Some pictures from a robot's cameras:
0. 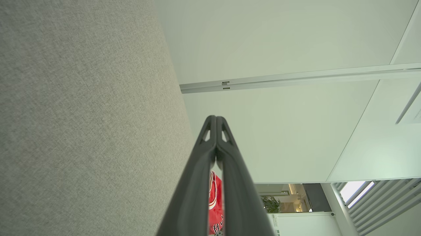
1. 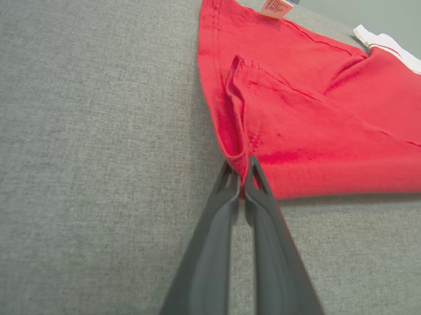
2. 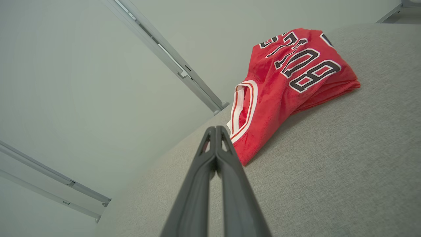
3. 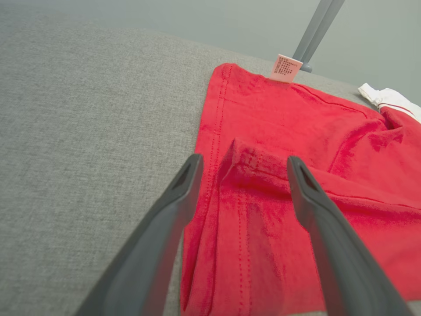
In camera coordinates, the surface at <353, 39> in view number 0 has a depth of 60 centimeters.
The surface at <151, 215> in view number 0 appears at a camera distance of 26 centimeters.
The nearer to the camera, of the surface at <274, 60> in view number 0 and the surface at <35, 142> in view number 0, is the surface at <35, 142> in view number 0.
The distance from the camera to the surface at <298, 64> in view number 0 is 69 centimeters.
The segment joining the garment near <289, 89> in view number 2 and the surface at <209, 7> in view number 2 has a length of 54 centimeters.
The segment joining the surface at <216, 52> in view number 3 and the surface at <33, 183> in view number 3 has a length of 22 centimeters.
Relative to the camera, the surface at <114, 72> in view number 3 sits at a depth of 19 centimeters.
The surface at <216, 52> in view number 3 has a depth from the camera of 25 centimeters.
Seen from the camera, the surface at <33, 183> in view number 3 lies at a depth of 12 centimeters.
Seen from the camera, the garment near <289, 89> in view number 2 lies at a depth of 24 centimeters.
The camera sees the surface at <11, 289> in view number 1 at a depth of 9 centimeters.
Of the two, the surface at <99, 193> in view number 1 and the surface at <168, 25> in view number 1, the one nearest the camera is the surface at <99, 193> in view number 1.
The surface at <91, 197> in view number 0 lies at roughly 16 centimeters from the camera.
